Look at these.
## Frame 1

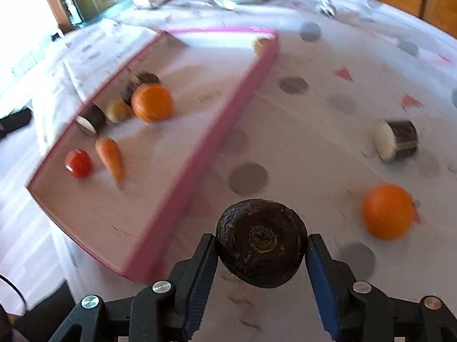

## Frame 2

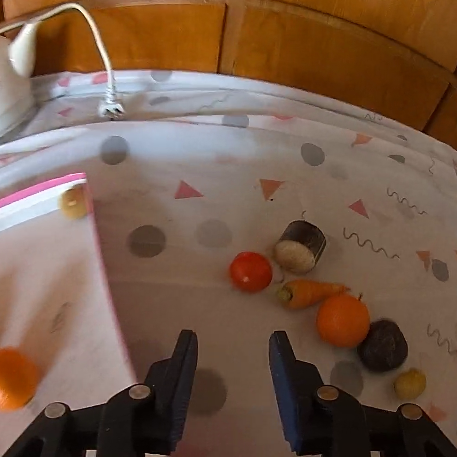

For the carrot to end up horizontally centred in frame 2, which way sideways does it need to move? left
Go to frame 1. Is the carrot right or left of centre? left
